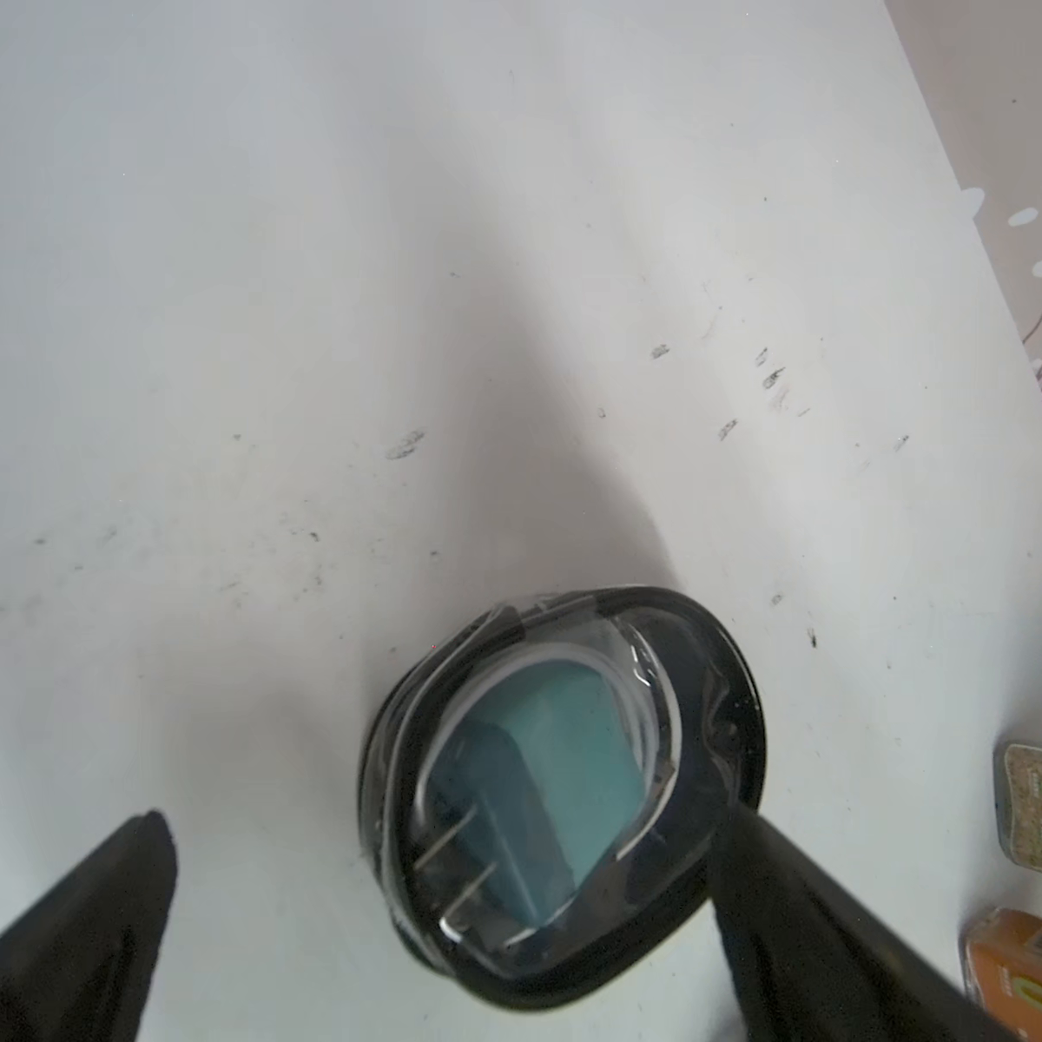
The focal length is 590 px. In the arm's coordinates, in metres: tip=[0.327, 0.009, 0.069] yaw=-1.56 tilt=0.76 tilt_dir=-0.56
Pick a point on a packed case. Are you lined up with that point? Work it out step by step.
Packed case: pixel (566, 792)
Where the gripper would land, going straight down: (378, 793)
Gap right in the image ~ 0.044 m
Gap up in the image ~ -0.004 m
Image right, in the arm's axes = (cos(yaw), sin(yaw)) = (cos(-1.56), sin(-1.56)) = (0.011, -1.000)
Image up, in the arm's axes = (-sin(yaw), cos(yaw)) = (1.000, 0.011)
Move = gap right * image right + gap up * image up = 0.044 * (0.011, -1.000) + (-0.004) * (1.000, 0.011) = (-0.004, -0.044) m
Target = tip + move = (0.327, 0.009) + (-0.004, -0.044) = (0.323, -0.035) m
Distance to move = sqrt((-0.004)**2 + (-0.044)**2) = 0.044 m
Lined up (within 0.02 m)? 0.044 >= 0.02, so no
